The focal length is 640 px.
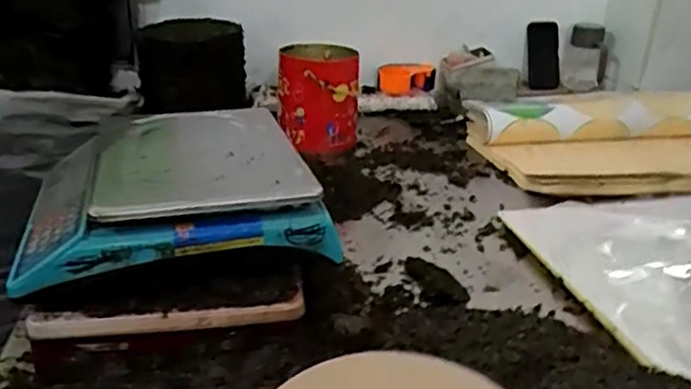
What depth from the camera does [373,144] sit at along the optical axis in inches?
54.85

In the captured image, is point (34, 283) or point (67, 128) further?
point (67, 128)

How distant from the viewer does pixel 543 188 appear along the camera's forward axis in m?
1.15

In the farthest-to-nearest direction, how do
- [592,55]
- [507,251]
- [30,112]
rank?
[592,55] > [30,112] > [507,251]

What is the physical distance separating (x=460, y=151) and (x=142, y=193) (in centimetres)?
72.9

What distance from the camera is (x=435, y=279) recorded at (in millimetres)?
832

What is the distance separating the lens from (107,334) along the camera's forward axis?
0.65 meters

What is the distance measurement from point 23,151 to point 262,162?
0.48m

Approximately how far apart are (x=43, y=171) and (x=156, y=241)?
0.45m

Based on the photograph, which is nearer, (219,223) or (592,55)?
(219,223)

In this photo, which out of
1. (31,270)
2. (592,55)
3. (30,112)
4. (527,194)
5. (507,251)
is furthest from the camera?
(592,55)

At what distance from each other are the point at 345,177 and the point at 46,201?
49.7 centimetres

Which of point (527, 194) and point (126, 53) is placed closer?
point (527, 194)

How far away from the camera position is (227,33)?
1347mm

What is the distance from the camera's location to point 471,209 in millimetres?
1053

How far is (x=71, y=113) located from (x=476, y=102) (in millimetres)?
813

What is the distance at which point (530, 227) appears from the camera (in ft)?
3.31

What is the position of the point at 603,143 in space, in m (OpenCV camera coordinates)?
(0.501, -0.098, 1.248)

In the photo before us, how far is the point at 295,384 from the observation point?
340mm

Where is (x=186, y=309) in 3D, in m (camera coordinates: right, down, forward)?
(-0.163, 0.118, 0.659)

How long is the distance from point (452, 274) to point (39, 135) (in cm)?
70.6

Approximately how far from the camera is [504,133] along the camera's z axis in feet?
4.21

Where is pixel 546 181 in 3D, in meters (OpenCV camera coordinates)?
(0.356, -0.023, 1.140)
